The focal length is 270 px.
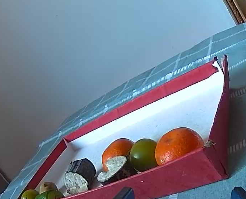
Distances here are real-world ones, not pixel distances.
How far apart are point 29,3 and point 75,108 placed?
467 millimetres

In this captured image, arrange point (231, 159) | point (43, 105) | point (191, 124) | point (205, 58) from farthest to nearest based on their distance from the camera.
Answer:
point (43, 105) > point (205, 58) > point (191, 124) > point (231, 159)

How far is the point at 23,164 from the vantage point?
120.6 cm

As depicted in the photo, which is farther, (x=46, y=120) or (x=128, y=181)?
(x=46, y=120)

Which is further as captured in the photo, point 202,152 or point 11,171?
point 11,171

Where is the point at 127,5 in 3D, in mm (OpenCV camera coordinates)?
(7, -331, 914)

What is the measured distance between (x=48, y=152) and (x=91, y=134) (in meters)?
0.255

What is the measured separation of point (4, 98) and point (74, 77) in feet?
1.178

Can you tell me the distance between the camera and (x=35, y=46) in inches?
40.41

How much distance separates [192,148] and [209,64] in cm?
16.6

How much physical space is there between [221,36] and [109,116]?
0.355m

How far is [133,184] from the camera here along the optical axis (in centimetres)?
21.7

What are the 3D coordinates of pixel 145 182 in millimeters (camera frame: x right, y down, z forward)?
(17, 68, 212)

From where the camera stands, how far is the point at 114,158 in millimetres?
266

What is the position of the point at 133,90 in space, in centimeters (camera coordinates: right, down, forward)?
(2.5, -2.2, 66.1)

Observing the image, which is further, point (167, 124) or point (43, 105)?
point (43, 105)

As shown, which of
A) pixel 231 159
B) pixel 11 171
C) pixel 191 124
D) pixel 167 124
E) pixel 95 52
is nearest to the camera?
pixel 231 159

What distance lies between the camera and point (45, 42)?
1.013m

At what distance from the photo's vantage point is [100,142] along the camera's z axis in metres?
0.437

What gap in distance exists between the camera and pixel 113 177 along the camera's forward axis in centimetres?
23.8

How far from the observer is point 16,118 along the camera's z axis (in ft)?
3.722

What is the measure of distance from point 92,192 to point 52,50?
0.862 metres

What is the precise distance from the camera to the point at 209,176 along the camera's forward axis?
0.191 metres
